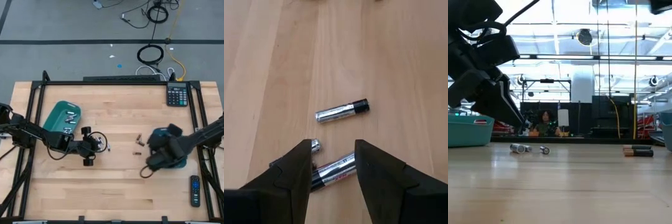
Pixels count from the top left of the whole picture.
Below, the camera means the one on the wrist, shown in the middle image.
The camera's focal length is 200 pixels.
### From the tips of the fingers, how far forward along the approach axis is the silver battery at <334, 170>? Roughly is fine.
about 1 in

